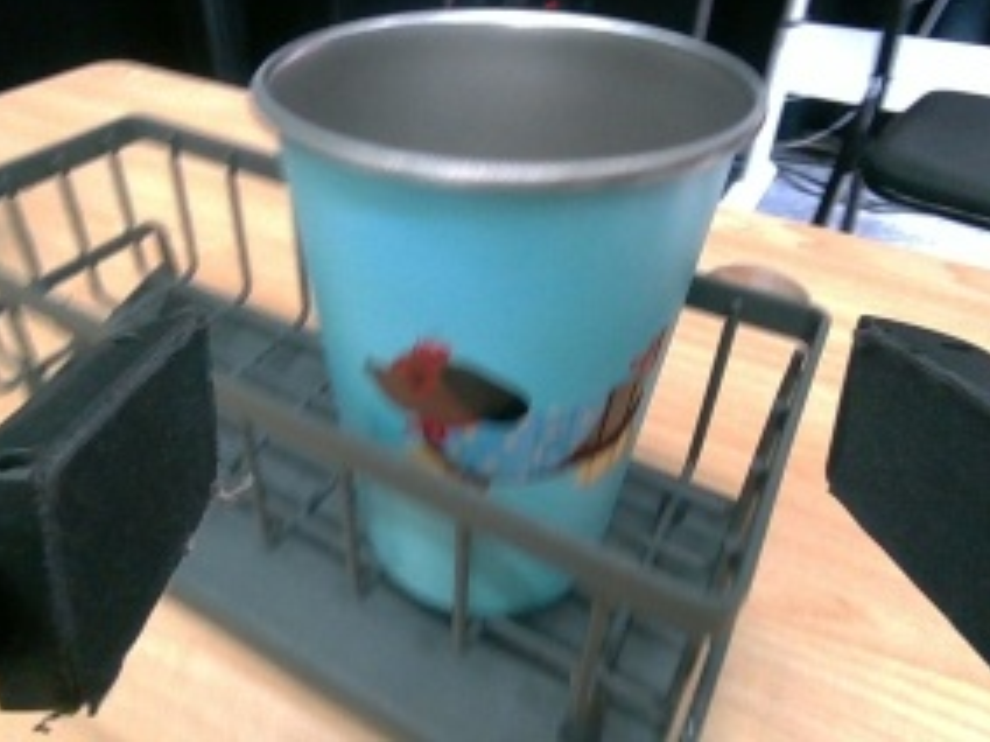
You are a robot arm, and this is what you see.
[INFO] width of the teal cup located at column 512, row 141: 73 millimetres.
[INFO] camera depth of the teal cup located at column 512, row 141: 170 millimetres.
